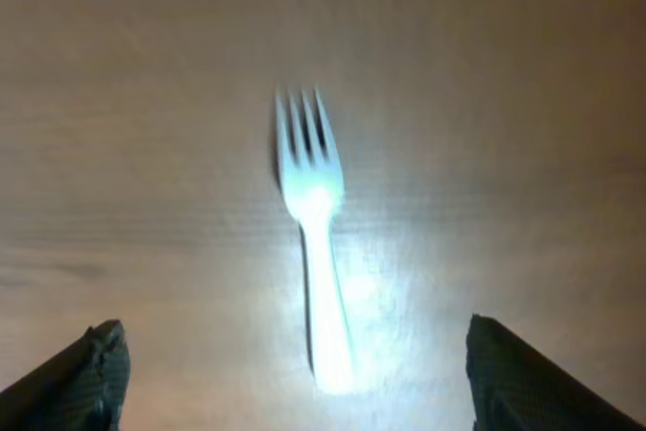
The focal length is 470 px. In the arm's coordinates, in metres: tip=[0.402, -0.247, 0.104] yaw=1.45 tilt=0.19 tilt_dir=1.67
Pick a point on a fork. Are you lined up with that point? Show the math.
Fork: pixel (307, 155)
Where the gripper would land: (237, 160)
Error right in the image ≈ 0.029 m
Error up in the image ≈ 0.001 m
Image right, in the arm's axes = (cos(yaw), sin(yaw)) = (cos(1.45), sin(1.45)) = (0.121, 0.993)
Image up, in the arm's axes = (-sin(yaw), cos(yaw)) = (-0.993, 0.121)
Move = error right × image right + error up × image up = 0.029 × (0.121, 0.993) + 0.001 × (-0.993, 0.121) = (0.003, 0.029) m
Target = tip + move = (0.402, -0.247) + (0.003, 0.029) = (0.405, -0.218) m
Distance to move = √(0.003² + 0.029²) = 0.029 m
Lined up (within 0.02 m)? 0.029 ≥ 0.02, so no
